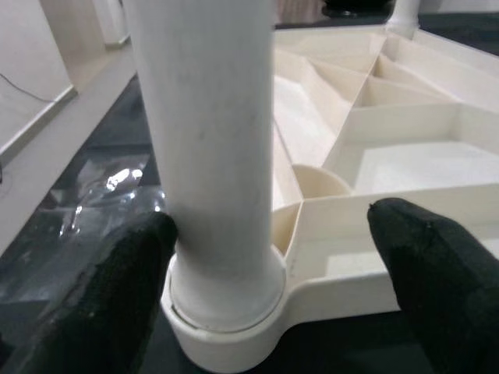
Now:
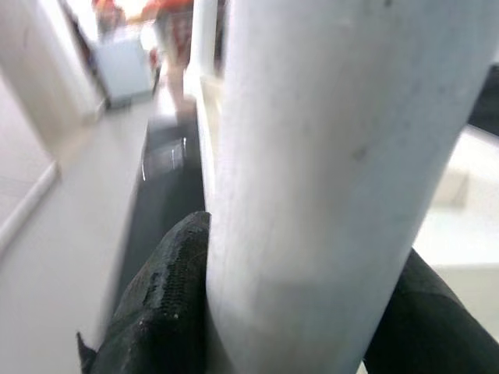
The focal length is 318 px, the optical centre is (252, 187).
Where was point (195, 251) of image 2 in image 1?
on the gripper
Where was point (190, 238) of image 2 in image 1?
on the gripper
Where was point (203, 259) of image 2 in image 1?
on the gripper
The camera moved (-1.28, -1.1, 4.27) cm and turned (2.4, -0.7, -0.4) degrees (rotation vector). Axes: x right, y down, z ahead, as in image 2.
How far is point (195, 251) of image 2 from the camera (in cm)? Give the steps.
Match in image 1: it moves with the camera, so can't triangulate
Depth ≈ 6.9 cm
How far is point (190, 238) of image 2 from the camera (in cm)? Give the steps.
Match in image 1: it moves with the camera, so can't triangulate
Depth ≈ 7.2 cm
